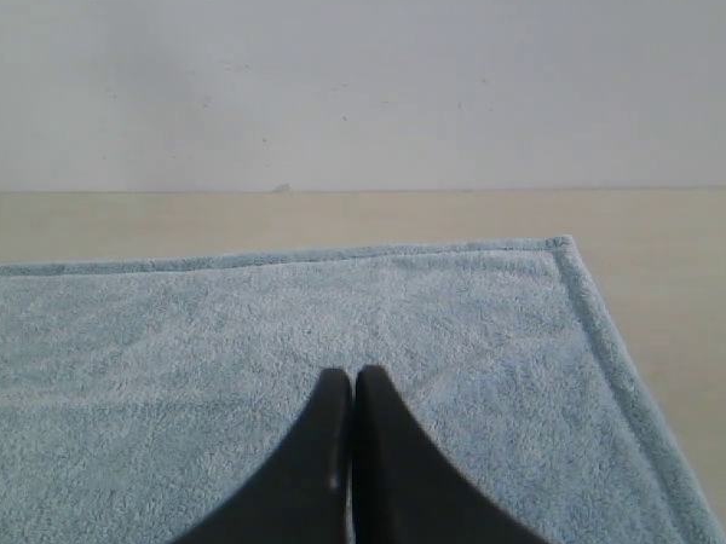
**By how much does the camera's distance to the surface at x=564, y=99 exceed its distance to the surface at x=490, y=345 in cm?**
16.9 centimeters

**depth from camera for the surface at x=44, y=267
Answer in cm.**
57.8 centimeters

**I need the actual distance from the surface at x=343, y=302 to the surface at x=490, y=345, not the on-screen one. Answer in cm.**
12.6 centimeters

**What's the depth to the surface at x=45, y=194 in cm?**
75.5 centimeters

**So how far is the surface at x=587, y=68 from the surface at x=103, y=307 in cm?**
50.0 centimeters

